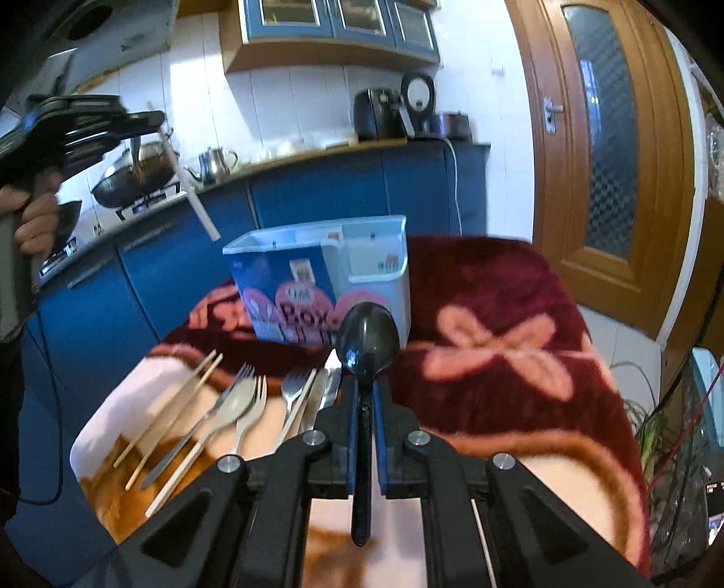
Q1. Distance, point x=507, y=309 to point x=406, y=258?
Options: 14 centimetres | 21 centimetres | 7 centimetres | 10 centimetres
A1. 14 centimetres

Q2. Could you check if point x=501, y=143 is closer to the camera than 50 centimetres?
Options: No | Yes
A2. No

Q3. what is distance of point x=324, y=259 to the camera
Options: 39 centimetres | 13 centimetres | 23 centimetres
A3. 23 centimetres

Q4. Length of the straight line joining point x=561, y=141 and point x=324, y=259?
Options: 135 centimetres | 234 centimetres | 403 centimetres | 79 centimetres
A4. 135 centimetres

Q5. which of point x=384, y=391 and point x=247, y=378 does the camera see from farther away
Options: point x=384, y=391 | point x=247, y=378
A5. point x=247, y=378

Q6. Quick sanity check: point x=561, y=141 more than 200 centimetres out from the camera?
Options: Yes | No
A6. No

